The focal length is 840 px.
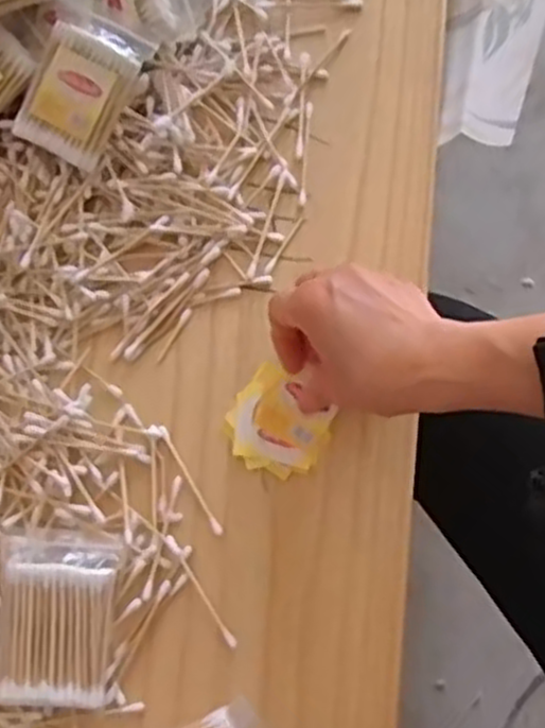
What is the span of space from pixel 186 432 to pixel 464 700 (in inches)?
21.89

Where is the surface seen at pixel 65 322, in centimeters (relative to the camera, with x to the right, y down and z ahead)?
(-12.2, -2.4, 50.1)

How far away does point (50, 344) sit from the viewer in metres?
0.50

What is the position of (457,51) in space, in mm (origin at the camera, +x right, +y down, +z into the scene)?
(168, -282, 773)

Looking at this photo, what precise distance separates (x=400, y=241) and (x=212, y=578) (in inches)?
9.15

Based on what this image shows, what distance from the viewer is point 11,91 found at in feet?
1.71

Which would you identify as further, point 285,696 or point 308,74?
point 308,74

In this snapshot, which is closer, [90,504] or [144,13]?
[90,504]

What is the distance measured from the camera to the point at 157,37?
0.51 metres

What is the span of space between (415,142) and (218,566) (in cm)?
29.0

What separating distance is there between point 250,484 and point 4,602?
0.475 ft

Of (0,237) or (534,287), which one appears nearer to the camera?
(0,237)

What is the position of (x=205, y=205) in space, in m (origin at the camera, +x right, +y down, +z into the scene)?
(-0.041, -0.096, 0.519)

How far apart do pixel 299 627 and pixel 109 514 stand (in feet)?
0.40

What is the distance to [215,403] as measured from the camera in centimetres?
49.0

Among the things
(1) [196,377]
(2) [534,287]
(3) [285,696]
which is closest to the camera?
(3) [285,696]

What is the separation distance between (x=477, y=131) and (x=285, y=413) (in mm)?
541

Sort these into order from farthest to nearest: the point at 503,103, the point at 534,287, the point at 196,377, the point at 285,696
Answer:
1. the point at 534,287
2. the point at 503,103
3. the point at 196,377
4. the point at 285,696

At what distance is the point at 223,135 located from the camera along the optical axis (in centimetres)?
53.2

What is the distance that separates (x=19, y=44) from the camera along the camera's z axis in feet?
1.72

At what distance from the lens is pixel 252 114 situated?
1.764 feet

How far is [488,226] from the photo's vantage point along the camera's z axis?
1.01m

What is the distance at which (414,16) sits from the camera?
1.824 ft
